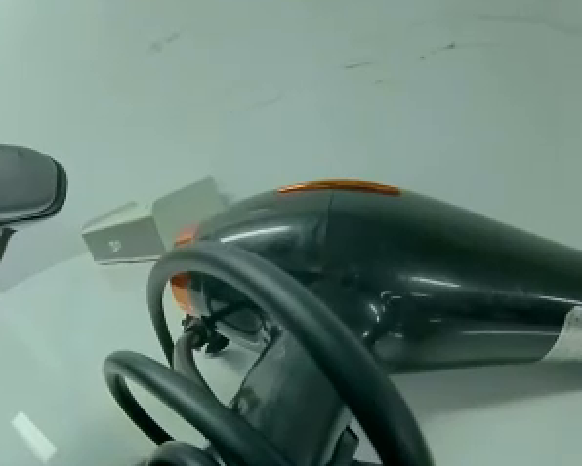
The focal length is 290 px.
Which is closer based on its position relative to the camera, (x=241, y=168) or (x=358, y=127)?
(x=358, y=127)

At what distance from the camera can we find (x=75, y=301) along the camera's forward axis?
392 millimetres

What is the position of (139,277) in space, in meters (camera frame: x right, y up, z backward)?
(-0.219, -0.057, -0.392)

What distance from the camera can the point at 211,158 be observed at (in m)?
0.48

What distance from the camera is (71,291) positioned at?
0.44 meters

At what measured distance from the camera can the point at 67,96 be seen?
0.55m

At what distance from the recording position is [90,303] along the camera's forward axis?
1.207 ft

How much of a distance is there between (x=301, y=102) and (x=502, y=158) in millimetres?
252

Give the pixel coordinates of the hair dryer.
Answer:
(465, 289)

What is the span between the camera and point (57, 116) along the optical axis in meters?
0.59

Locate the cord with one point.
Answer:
(254, 453)

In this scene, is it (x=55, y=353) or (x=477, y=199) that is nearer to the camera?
(x=55, y=353)

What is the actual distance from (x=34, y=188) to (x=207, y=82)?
407 mm

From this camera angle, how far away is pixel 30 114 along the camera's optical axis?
2.043ft

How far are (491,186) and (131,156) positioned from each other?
59.4 centimetres

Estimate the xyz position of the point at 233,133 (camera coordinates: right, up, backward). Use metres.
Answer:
(-0.084, 0.153, -0.454)

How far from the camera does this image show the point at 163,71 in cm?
45.2

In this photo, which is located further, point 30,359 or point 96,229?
point 96,229

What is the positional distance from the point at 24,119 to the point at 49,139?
0.460 ft
